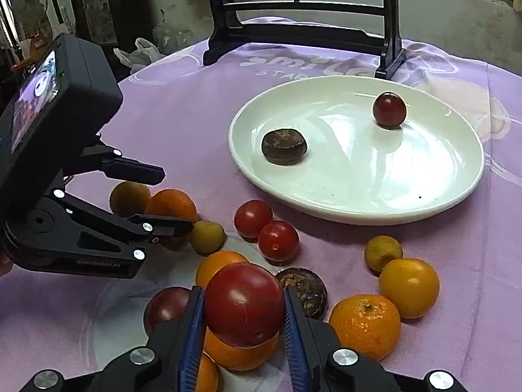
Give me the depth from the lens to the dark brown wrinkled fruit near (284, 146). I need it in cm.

29.2

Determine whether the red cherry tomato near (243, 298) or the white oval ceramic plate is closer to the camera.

red cherry tomato

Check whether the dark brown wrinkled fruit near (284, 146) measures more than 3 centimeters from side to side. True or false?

True.

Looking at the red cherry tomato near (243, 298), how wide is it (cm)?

2.9

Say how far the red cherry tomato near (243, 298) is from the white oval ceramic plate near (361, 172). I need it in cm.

21.7

